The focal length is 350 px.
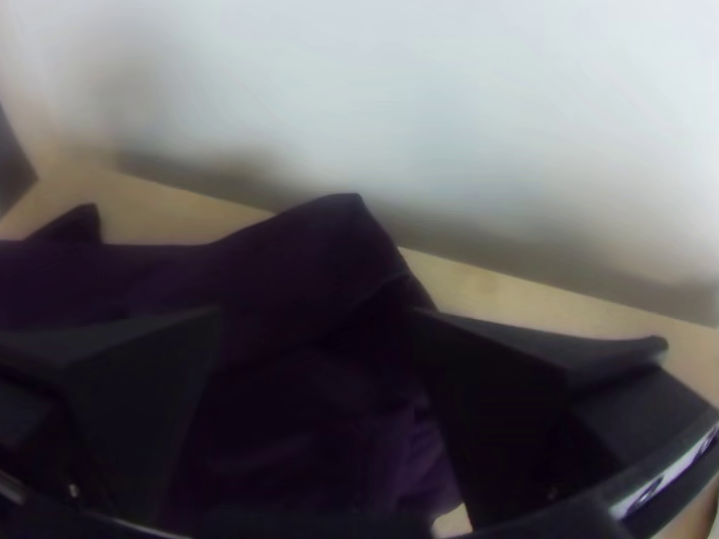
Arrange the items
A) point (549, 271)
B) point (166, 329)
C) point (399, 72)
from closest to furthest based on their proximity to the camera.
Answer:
1. point (166, 329)
2. point (399, 72)
3. point (549, 271)

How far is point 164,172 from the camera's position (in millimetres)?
508

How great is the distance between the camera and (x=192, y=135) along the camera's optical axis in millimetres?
422

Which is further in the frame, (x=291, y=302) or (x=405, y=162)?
(x=405, y=162)

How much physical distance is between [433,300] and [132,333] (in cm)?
21.0

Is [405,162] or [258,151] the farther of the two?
[258,151]

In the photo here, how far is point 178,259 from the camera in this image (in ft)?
0.80

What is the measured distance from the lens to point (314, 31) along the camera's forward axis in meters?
0.27

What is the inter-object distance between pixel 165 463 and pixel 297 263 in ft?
0.58

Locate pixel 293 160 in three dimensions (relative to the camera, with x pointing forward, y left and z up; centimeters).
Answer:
(40.3, 8.0, 13.2)

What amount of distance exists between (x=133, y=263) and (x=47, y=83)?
2.092 ft

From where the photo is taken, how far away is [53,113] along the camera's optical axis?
500 mm

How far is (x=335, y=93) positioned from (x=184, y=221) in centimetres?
19.6

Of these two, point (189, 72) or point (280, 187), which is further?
point (280, 187)

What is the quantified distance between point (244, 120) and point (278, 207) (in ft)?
0.46

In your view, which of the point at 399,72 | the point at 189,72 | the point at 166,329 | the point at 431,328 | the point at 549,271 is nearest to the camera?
the point at 166,329

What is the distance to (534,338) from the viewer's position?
6.8cm

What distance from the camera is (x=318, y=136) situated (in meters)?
0.36

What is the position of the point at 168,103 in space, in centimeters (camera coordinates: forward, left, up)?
(38.7, 26.3, 22.7)

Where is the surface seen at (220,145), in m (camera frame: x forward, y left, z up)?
(0.421, 0.187, 0.166)

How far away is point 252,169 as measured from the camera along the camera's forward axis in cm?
43.4

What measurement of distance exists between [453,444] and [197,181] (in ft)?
1.75

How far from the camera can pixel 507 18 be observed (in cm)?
20.6
